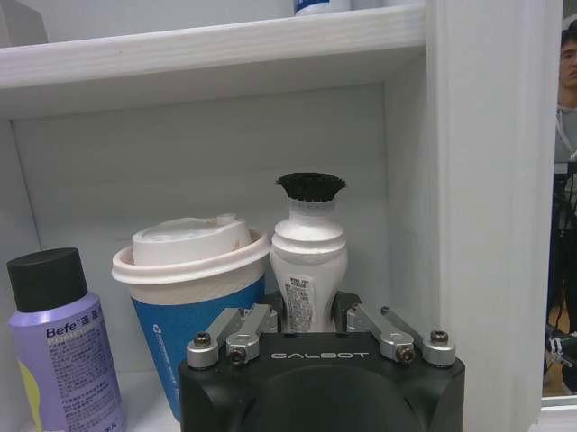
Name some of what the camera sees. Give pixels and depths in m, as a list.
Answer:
- black cap (47,281): 0.188 m
- purple spray bottle (58,337): 0.186 m
- paper cup (194,270): 0.169 m

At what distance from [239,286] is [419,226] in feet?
0.326

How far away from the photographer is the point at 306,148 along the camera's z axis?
0.832ft

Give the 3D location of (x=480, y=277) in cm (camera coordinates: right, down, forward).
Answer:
(8.5, 2.5, 15.7)

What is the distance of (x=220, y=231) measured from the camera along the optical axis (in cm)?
18.4

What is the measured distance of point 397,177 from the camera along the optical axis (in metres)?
0.227

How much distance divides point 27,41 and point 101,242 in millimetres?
138

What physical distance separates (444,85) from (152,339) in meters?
0.189

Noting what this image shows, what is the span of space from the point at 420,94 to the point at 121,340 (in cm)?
27.9

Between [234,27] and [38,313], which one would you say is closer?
[234,27]

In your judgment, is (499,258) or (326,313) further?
(326,313)

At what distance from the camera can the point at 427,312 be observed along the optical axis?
183 mm

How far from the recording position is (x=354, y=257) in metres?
0.269

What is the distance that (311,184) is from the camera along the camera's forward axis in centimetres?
17.6

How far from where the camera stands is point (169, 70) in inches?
6.21

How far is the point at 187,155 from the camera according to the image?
256 millimetres

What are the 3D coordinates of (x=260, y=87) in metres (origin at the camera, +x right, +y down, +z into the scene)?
(-0.018, -0.082, 0.217)

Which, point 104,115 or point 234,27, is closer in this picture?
point 234,27
